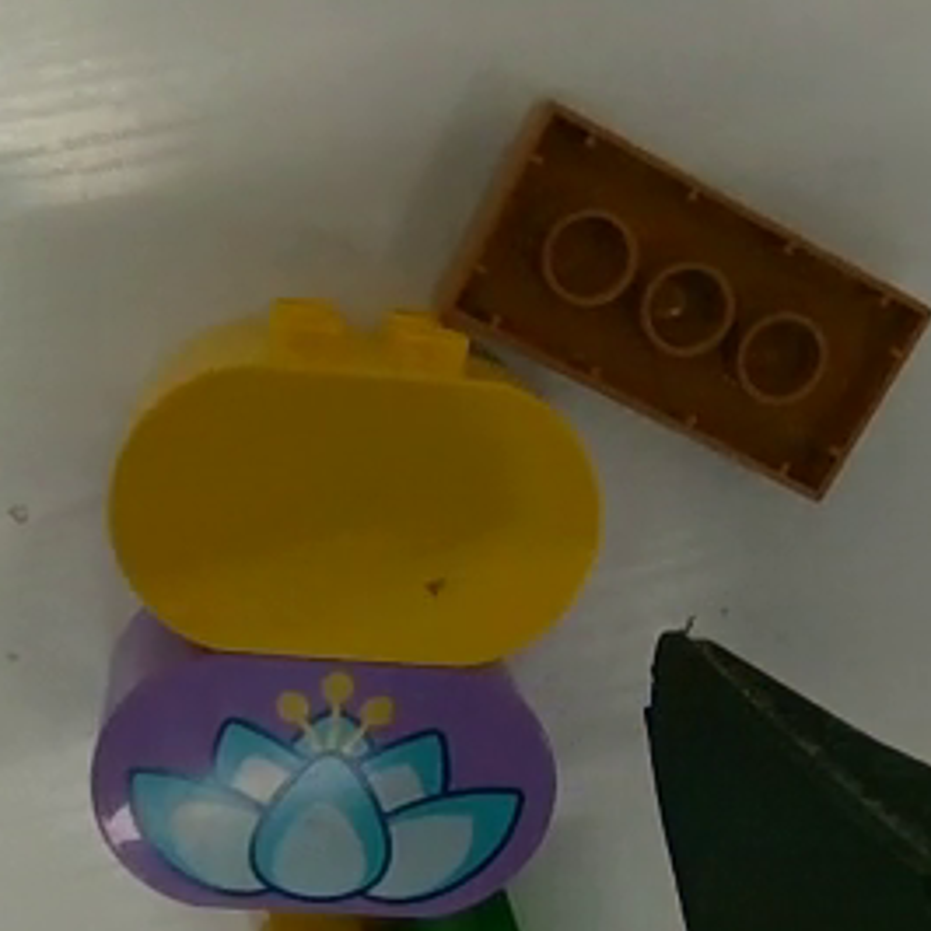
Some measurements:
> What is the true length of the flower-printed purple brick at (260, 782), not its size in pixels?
approx. 6.2 cm
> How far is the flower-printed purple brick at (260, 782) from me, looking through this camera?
approx. 18.5 cm
